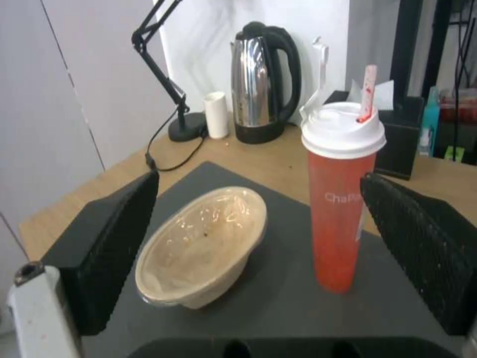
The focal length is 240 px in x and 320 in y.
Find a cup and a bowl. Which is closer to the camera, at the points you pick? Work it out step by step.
Cup: at (340, 219), depth: about 29.1 cm
Bowl: at (203, 243), depth: about 41.6 cm
Compare the depths: 29.1 < 41.6
Answer: cup
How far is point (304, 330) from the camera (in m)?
0.31
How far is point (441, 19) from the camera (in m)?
0.97
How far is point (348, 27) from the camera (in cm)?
56.7
